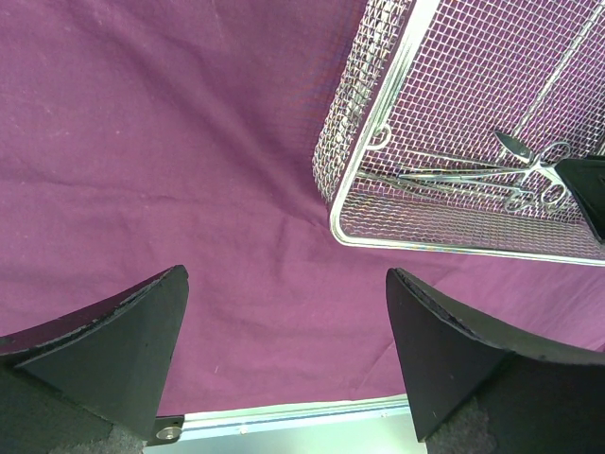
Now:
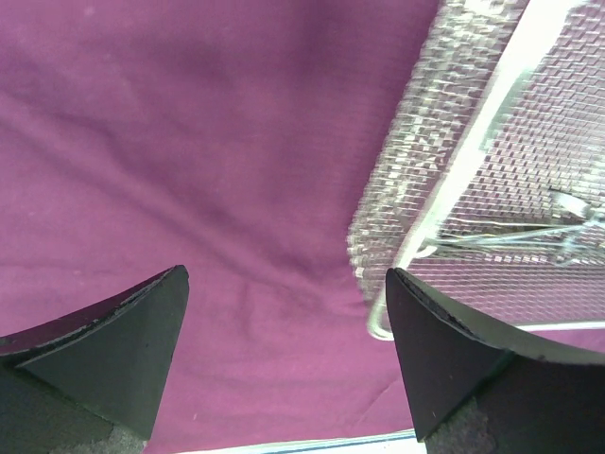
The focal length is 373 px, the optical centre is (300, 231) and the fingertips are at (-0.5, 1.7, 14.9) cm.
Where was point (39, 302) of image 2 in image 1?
[105, 225]
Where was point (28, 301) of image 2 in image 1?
[96, 224]
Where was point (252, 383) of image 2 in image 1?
[275, 330]
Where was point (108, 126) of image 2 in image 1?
[201, 51]
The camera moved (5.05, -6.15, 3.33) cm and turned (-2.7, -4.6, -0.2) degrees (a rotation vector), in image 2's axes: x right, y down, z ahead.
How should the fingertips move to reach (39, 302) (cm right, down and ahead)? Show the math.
Same point in image 1: (105, 225)
Lens distortion: small
With the camera's turn undone = (105, 225) rotated by (2.7, 4.6, 0.2) degrees = (141, 207)
Shift in x = 141 - 39 = 102 px
Pixels from centre = 141 - 300 = -159 px
Depth = (focal length · move right - pixels from centre · move ahead) / shift = (373 · 5.05 - (-159) · 3.33) / 102 = (1883.65 - (-529.47)) / 102 = 2413.12 / 102 = 23.7 cm
Right of the camera ≈ -16.9 cm
Down from the camera ≈ 4.6 cm
From the fingertips = (right, down, depth) - fingertips = (-16.9, 4.6, 23.7) - (-0.5, 1.7, 14.9) = (-16.4, 2.9, 8.8) cm
If I closed now, would that point be between the fingertips? no
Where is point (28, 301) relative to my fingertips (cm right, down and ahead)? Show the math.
Same point in image 1: (96, 224)
Lens distortion: small
With the camera's turn undone = (96, 224) rotated by (2.7, 4.6, 0.2) degrees = (133, 206)
Shift in x = 133 - 28 = 105 px
Pixels from centre = 133 - 300 = -167 px
Depth = (focal length · move right - pixels from centre · move ahead) / shift = (373 · 5.05 - (-167) · 3.33) / 105 = (1883.65 - (-556.11)) / 105 = 2439.76 / 105 = 23.2 cm
Right of the camera ≈ -17.2 cm
Down from the camera ≈ 4.4 cm
From the fingertips = (right, down, depth) - fingertips = (-17.2, 4.4, 23.2) - (-0.5, 1.7, 14.9) = (-16.7, 2.7, 8.3) cm
If I closed now, would that point be between the fingertips? no
